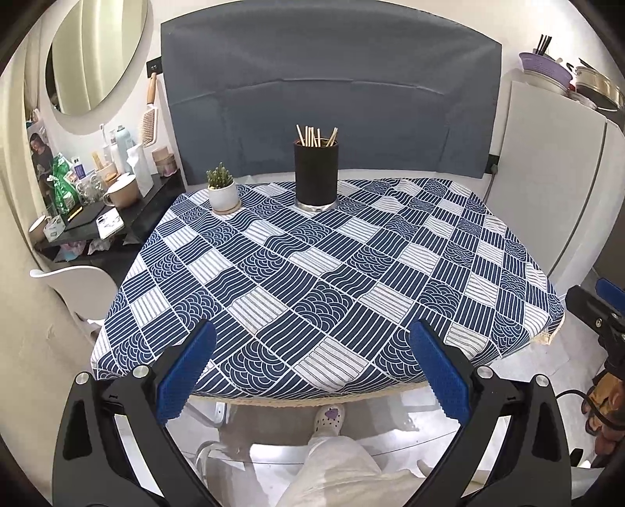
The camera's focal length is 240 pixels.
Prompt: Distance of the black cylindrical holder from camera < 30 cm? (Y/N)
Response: N

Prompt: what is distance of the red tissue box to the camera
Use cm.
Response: red tissue box not found

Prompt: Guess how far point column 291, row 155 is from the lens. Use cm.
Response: 72.6

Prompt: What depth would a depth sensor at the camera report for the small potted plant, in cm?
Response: 54.3

